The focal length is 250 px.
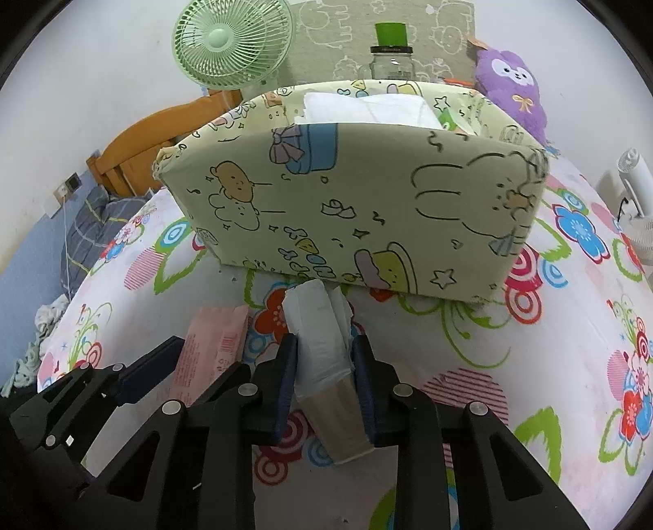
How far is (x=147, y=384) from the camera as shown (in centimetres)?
10.4

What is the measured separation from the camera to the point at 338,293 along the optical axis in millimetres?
135

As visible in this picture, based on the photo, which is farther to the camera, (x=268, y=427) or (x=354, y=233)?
(x=354, y=233)

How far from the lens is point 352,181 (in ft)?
0.301

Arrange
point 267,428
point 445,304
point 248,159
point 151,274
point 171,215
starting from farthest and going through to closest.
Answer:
point 171,215 > point 151,274 > point 445,304 > point 248,159 > point 267,428

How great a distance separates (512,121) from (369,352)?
134 mm

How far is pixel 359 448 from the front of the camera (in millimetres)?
93

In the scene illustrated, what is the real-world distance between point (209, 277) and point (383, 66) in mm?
405

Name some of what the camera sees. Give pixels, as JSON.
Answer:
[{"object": "purple plush toy", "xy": [510, 82]}]

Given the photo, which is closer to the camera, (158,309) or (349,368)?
(349,368)

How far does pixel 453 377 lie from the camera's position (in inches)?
4.26

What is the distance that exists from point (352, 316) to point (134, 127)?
96.2cm

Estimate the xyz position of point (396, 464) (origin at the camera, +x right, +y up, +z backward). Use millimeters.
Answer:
(33, -84, -88)

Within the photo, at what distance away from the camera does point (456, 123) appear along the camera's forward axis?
12.0 cm

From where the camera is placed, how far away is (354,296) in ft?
0.491

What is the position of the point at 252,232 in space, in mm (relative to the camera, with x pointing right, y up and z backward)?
(-40, 26, -134)

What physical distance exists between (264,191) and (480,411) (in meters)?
0.122

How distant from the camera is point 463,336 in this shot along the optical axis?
121 mm
